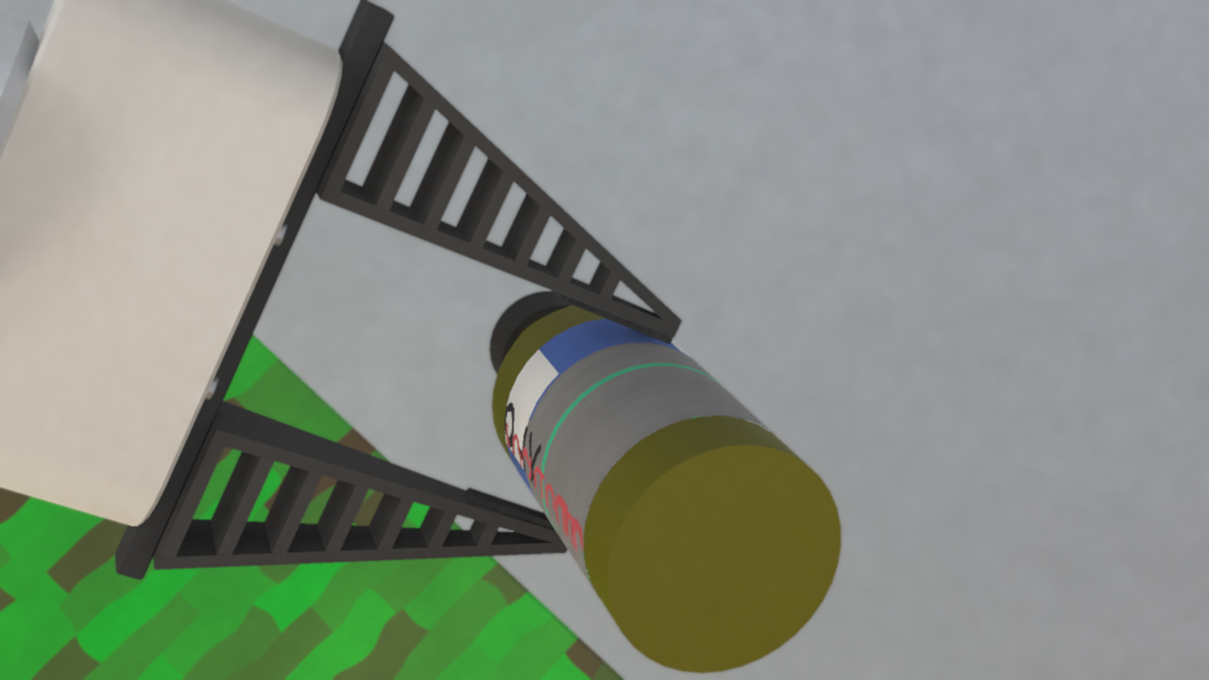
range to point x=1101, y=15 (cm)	166.2
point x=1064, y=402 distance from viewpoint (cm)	149.2
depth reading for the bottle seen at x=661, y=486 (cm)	27.5
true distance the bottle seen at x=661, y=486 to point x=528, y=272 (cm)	6.4
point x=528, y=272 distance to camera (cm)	31.7
